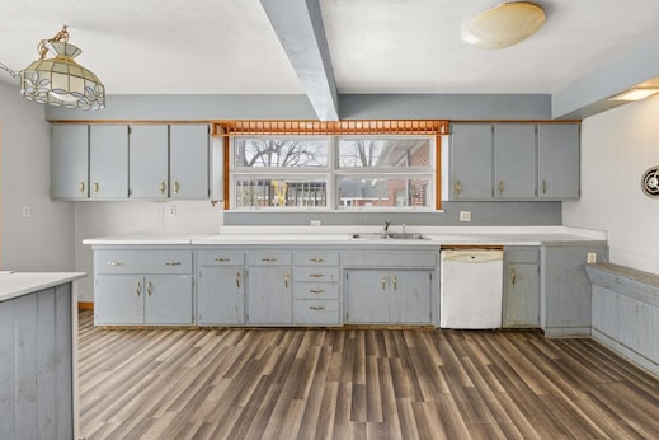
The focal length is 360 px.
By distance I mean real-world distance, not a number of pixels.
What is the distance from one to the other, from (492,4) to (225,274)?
3.17m

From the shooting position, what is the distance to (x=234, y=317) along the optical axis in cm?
368

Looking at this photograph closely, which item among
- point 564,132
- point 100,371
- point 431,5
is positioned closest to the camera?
point 431,5

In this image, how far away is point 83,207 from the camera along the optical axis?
442 centimetres

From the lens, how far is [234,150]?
4204 millimetres

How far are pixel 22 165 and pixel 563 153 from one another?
554 cm

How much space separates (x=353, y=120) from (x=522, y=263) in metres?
2.27

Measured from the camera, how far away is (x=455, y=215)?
13.2 ft

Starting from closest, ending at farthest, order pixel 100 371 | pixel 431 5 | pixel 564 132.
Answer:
pixel 431 5 → pixel 100 371 → pixel 564 132

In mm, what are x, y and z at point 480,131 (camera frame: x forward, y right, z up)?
(3682, 1650, 960)

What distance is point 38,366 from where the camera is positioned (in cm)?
177

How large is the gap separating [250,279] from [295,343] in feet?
2.59

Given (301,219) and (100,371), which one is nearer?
(100,371)

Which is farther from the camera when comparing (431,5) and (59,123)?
(59,123)

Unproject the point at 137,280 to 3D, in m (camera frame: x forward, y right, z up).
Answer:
(3.74, -1.88, -0.59)

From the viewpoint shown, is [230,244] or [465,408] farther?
[230,244]

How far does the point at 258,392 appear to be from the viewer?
99.8 inches

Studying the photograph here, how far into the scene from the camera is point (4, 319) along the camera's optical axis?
1.61 metres

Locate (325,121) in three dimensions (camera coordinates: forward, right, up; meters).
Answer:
(3.87, -0.03, 1.09)

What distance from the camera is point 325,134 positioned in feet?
13.0

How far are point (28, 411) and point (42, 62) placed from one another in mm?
1840

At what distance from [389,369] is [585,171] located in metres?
2.89

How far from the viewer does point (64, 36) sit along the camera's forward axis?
2.42m
